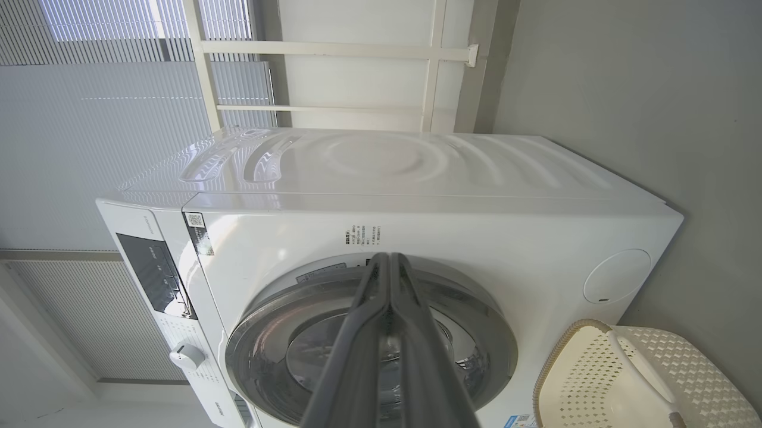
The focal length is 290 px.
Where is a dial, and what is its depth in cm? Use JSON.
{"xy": [186, 356], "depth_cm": 46.7}
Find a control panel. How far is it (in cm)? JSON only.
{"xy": [152, 270], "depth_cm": 39.6}
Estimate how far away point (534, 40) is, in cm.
75.8
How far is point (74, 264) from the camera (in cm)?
144.5
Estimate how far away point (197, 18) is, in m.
0.788
